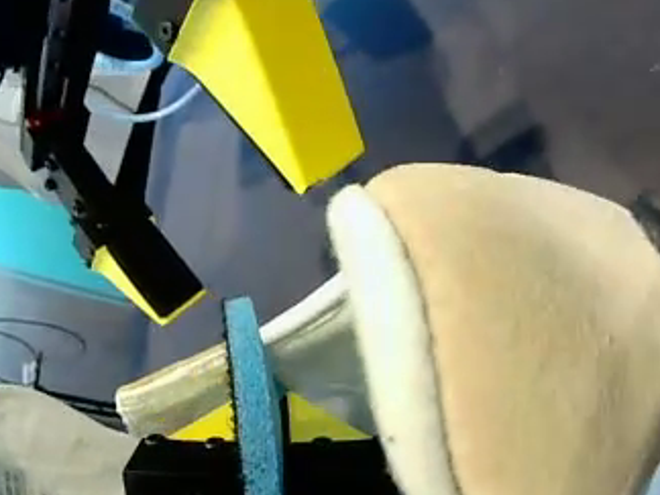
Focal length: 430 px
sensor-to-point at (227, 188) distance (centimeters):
38.0
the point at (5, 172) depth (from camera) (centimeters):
69.7
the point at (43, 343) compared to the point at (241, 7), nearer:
point at (241, 7)
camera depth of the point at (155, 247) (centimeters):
14.4
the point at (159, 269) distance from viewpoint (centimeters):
14.0
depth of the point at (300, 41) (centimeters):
6.8
